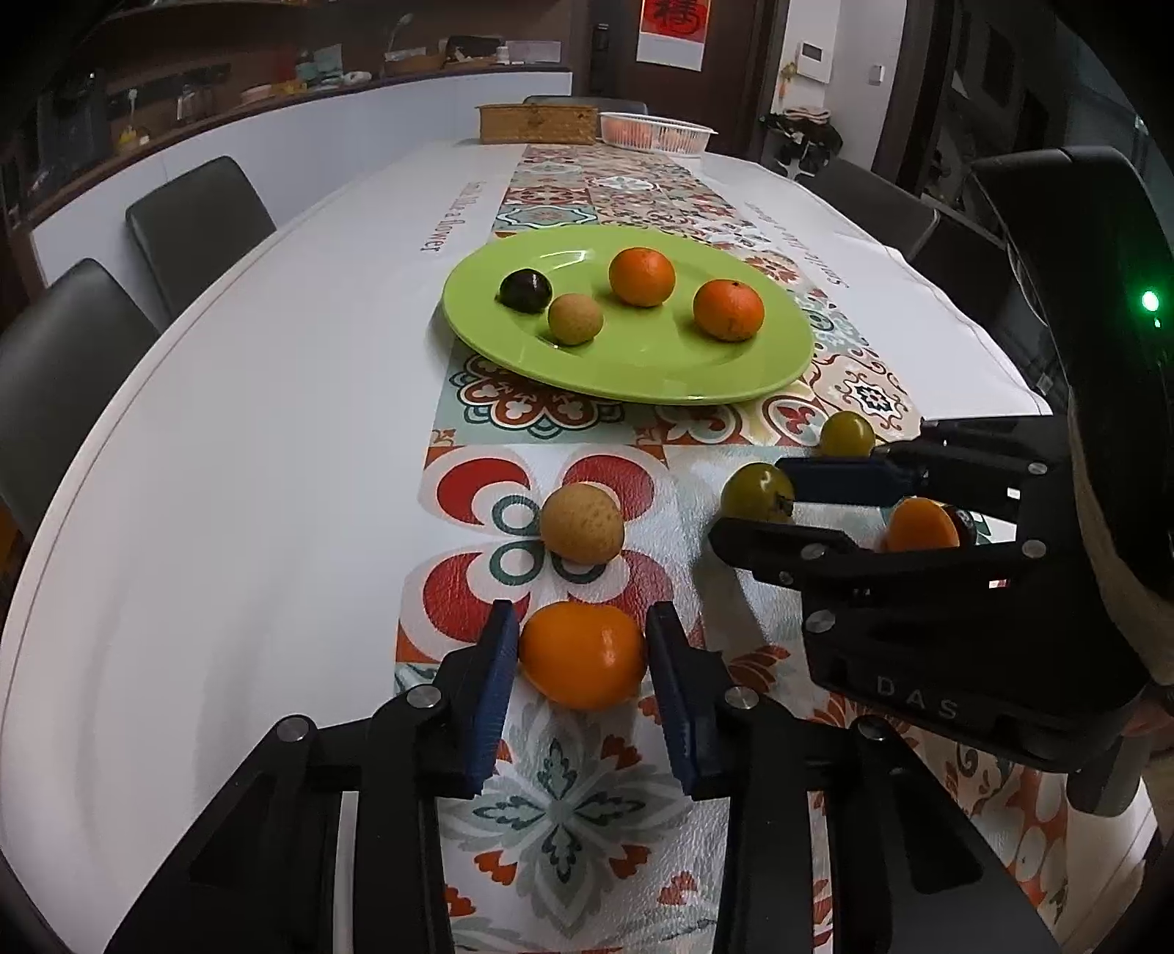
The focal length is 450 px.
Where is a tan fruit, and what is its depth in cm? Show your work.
Location: (582, 523)
Endpoints: (538, 525), (624, 525)
Apparent span = 624 - 538 = 86 px
Actual span ≈ 2.7 cm
Depth = focal length × actual span / apparent span = 450 × 2.7 / 86 = 14.1 cm
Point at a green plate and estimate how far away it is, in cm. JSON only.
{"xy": [646, 368], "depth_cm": 20.9}
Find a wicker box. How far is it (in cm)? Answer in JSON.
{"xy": [536, 122], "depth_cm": 70.1}
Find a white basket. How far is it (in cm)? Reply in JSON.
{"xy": [655, 133], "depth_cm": 69.5}
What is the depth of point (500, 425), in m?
0.191
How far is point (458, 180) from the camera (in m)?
0.491
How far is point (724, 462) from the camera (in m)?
0.186
